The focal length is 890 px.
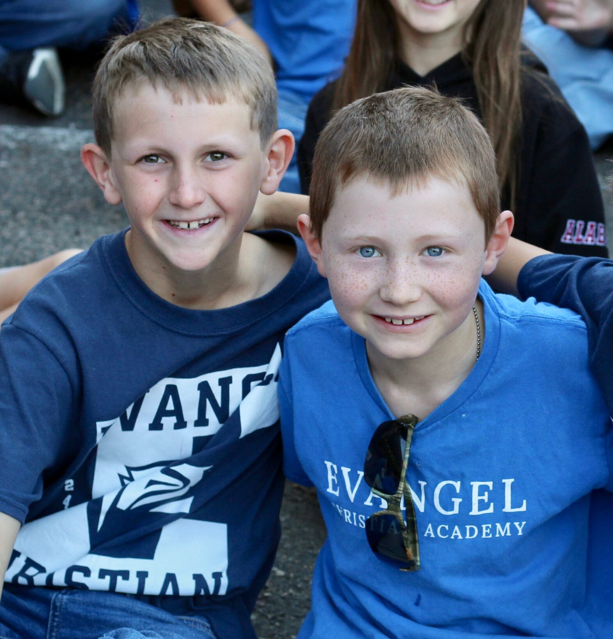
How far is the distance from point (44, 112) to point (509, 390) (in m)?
3.38

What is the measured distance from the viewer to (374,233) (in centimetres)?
138

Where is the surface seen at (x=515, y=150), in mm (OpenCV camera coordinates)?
(545, -442, 2328)

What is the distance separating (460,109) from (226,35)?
0.53m

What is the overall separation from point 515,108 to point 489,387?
1074 millimetres

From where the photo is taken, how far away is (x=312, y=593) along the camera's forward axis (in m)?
1.69

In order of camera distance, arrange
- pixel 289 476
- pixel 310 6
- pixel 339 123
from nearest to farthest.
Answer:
1. pixel 339 123
2. pixel 289 476
3. pixel 310 6

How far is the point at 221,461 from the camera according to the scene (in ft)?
5.75

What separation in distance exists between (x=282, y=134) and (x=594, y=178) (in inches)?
39.1

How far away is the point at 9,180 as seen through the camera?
12.6 feet

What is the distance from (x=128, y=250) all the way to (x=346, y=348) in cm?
48

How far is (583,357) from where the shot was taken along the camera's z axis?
147cm

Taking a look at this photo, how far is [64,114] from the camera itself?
14.3ft

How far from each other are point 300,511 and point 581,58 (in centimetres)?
247

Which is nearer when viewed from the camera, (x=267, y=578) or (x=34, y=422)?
(x=34, y=422)

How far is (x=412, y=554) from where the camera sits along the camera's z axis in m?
1.51

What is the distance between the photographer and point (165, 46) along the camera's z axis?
165cm

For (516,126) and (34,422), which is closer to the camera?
(34,422)

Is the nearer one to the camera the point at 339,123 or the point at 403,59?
the point at 339,123

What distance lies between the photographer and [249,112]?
165 centimetres

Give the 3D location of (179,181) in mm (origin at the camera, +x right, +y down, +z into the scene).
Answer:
(-226, -244, 1580)

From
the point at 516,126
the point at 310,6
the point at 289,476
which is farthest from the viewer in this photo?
the point at 310,6

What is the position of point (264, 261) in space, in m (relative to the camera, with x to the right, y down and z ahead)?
(-0.09, -0.12, 1.84)
